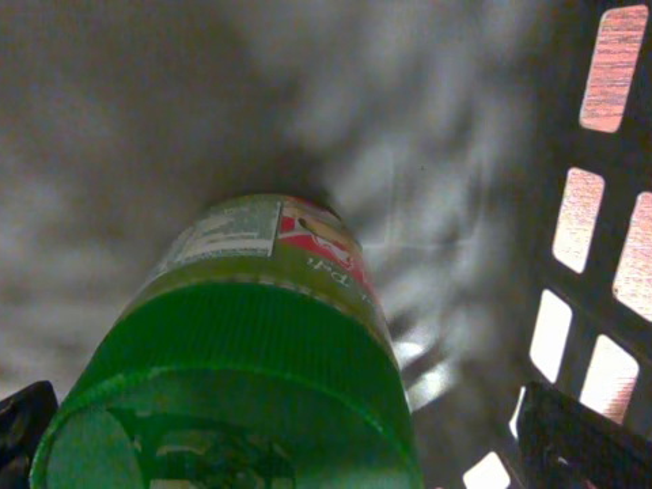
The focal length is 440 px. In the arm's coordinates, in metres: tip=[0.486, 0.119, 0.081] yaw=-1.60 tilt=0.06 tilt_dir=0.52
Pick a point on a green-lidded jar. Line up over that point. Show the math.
Green-lidded jar: pixel (235, 393)
Going straight down, the gripper lands at: (299, 283)
Gap right in the picture: about -0.007 m
Gap up in the picture: about 0.024 m (measured parallel to the ground, though from here the point appears below the landing spot)
Picture right, in the arm's axes = (cos(yaw), sin(yaw)) = (cos(-1.60), sin(-1.60)) = (-0.029, -1.000)
Picture up, in the arm's axes = (-sin(yaw), cos(yaw)) = (1.000, -0.029)
Move = gap right * picture right + gap up * picture up = -0.007 * (-0.029, -1.000) + 0.024 * (1.000, -0.029) = (0.024, 0.006) m
New position = tip + move = (0.486, 0.119) + (0.024, 0.006) = (0.510, 0.125) m
Length of the move = sqrt(0.024^2 + 0.006^2) = 0.025 m
Lined up before the move (within 0.02 m)? 0.025 >= 0.02, so no
